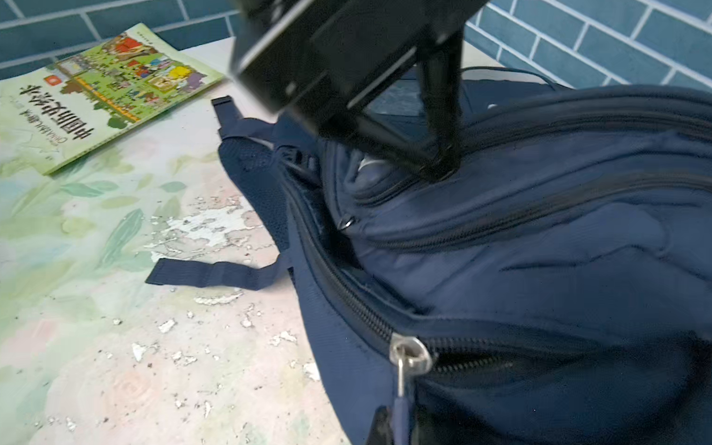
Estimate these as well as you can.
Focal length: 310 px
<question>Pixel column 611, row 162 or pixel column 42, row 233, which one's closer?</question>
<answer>pixel column 611, row 162</answer>
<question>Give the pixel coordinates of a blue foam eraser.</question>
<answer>not in this picture</answer>
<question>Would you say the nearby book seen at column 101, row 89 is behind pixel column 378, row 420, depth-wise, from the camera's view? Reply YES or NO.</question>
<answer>YES</answer>
